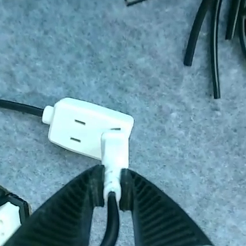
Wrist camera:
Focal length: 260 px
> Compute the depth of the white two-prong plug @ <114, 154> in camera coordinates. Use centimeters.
13.2
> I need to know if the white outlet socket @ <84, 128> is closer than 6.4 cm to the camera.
No.
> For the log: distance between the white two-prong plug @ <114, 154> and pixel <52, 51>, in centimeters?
7.9
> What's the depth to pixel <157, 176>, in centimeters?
18.3
